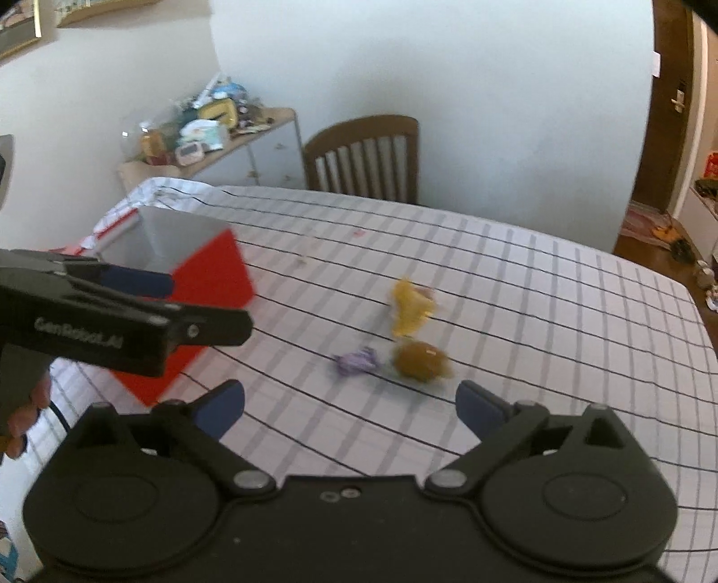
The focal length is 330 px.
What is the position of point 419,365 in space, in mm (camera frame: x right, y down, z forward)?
(61, 55, 300)

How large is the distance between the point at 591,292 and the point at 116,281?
50.7 cm

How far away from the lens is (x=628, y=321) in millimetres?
323

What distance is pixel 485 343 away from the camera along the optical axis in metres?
0.336

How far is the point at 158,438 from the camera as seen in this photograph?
0.244 feet

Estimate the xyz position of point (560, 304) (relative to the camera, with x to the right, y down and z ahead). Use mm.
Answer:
(259, -2, 361)

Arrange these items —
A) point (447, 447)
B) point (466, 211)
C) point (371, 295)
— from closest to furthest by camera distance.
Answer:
point (447, 447) < point (371, 295) < point (466, 211)

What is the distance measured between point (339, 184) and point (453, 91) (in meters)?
0.501

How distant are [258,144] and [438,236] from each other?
82.5cm

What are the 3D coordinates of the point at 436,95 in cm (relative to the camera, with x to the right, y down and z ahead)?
(27.3, -69.3, 91.8)

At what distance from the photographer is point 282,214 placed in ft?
1.911

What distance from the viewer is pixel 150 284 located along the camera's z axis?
0.183m

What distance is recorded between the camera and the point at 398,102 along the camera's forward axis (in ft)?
3.243

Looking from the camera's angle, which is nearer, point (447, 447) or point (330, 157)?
point (447, 447)

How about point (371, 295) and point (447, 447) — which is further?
point (371, 295)

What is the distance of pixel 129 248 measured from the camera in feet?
1.564

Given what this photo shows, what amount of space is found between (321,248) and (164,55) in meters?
1.116

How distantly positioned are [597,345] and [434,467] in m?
0.240

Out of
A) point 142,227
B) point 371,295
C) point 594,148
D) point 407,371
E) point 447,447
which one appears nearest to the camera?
point 447,447

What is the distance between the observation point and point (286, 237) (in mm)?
523

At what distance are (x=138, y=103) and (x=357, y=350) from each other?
1167 millimetres

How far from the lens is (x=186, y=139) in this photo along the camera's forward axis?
2.864 ft

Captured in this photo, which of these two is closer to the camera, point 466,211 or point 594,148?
point 594,148
